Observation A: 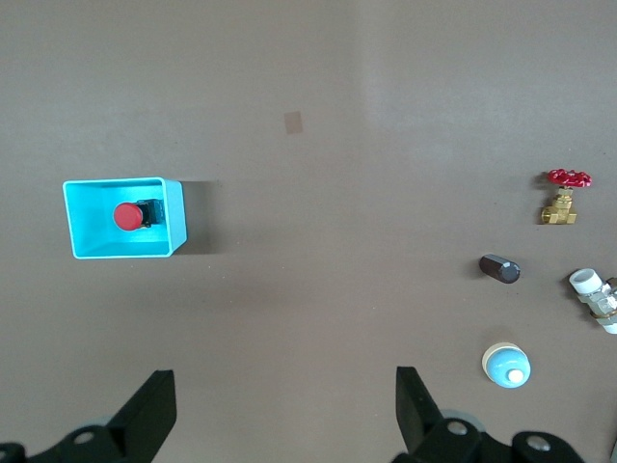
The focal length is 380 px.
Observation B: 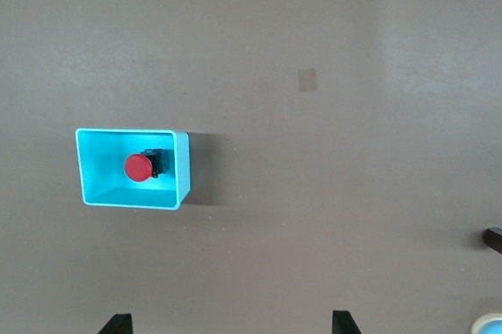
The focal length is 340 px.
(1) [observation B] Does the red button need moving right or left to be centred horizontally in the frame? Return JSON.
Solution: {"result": "right"}
